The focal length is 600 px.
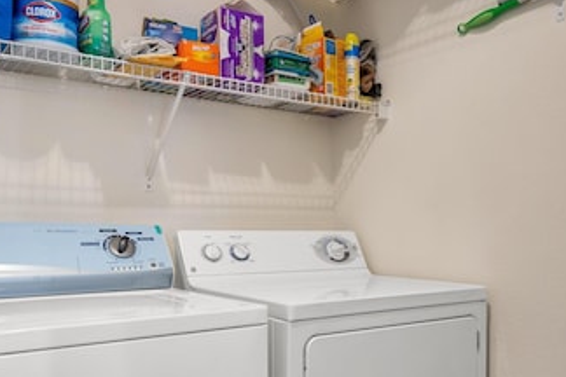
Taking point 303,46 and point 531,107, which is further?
point 303,46

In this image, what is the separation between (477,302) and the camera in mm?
1798

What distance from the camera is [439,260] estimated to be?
203cm

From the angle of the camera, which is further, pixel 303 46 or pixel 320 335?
pixel 303 46

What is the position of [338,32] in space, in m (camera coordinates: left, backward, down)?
(-0.24, -2.58, -0.66)

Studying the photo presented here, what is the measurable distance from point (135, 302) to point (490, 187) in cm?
112

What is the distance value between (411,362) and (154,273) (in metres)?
0.82

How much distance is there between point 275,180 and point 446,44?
2.69ft

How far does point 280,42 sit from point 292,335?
125 cm

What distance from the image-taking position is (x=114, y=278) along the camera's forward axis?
5.92 feet

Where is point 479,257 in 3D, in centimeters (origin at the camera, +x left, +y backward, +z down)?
(-64, -188, 22)

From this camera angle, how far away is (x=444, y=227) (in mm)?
2017

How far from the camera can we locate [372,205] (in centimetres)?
233

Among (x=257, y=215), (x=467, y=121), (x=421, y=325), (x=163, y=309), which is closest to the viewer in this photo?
(x=163, y=309)

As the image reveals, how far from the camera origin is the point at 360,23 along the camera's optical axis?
8.11ft

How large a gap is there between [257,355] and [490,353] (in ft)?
2.80

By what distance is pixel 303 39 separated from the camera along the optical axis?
2.28 m

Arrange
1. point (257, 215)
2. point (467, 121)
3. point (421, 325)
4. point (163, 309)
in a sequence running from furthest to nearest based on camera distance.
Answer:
point (257, 215) > point (467, 121) > point (421, 325) > point (163, 309)

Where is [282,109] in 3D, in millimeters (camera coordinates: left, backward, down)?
(-4, -2392, -309)

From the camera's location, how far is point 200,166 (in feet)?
7.28

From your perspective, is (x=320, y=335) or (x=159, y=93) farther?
(x=159, y=93)

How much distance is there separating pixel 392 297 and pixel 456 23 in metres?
1.00

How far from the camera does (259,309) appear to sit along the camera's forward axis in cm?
141
